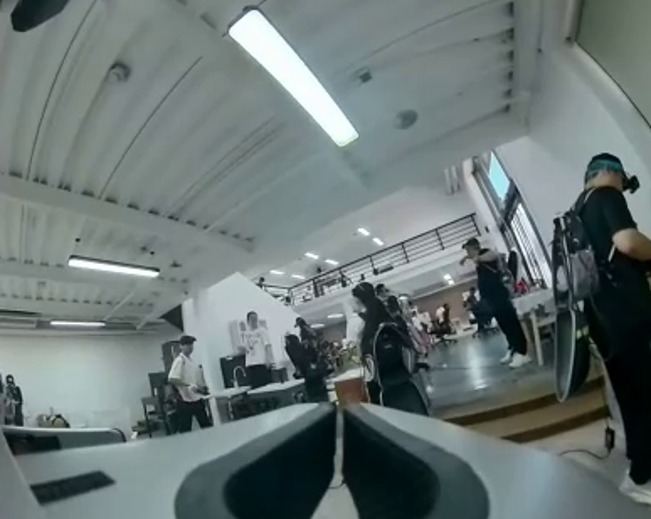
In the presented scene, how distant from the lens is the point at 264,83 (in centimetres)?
160.2

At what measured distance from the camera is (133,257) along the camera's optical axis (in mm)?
3161

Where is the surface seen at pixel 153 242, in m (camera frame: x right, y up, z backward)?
(-2.242, 0.249, -3.007)

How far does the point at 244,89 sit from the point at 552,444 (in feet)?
10.62

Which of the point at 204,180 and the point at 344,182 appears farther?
the point at 344,182

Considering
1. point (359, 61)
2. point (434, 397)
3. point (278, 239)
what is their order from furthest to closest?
point (278, 239)
point (434, 397)
point (359, 61)

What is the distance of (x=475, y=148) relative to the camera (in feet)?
7.85

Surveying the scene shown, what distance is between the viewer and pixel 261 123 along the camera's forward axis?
1926mm

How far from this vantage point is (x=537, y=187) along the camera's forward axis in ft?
8.11

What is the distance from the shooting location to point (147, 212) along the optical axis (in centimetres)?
245.3

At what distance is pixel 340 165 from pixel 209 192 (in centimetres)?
136.9

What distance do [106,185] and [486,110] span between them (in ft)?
12.38

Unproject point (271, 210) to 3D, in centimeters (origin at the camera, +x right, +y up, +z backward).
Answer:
(-67.3, 61.4, -315.0)

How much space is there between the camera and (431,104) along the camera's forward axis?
2075 millimetres

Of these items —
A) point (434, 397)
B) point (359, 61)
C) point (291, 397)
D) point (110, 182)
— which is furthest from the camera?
point (291, 397)

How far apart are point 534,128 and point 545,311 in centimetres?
190.6

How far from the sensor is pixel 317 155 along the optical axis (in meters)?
2.34

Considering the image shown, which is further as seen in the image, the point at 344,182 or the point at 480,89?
the point at 344,182

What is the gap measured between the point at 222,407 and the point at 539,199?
17.880 ft

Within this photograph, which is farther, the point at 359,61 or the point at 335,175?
the point at 335,175

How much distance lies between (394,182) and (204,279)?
11.038 ft

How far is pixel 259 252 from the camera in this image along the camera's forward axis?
3662mm

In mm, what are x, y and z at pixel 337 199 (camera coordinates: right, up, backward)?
(142, 749, -3108)
